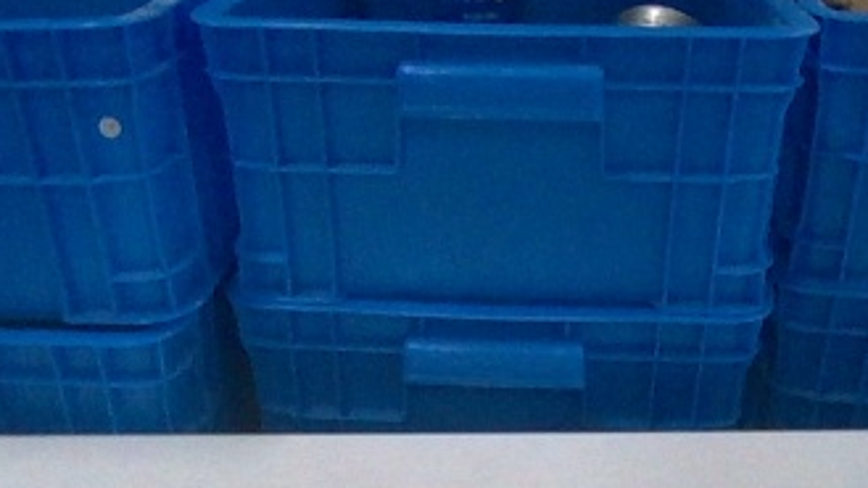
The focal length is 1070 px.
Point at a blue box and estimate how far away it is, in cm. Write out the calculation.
Pixel: (573, 159)
Endpoints: (224, 110), (784, 115)
Size in the image = sqrt((784 - 224)**2 + (115 - 110)**2) = 560 px
Physical size ~ 29.0 cm
Depth = focal length * physical size / size in the image = 1070 * 29.0 / 560 = 55.4 cm
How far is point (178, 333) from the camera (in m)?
0.576
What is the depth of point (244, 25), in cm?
52.9
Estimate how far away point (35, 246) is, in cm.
54.9
